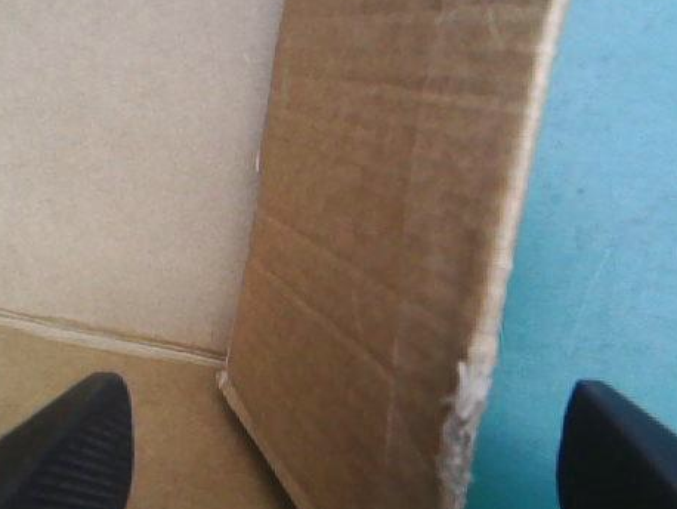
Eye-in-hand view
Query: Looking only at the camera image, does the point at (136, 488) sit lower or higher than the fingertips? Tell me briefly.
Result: The point at (136, 488) is lower in the camera image.
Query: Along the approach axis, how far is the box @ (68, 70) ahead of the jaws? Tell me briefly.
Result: Looks like 0.11 metres.
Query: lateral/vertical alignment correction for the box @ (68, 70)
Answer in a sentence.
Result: Slide 0.08 metres to the left and 0.04 metres up.
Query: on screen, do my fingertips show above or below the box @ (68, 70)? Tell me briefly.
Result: The fingertips appear below the box @ (68, 70) in the shot.
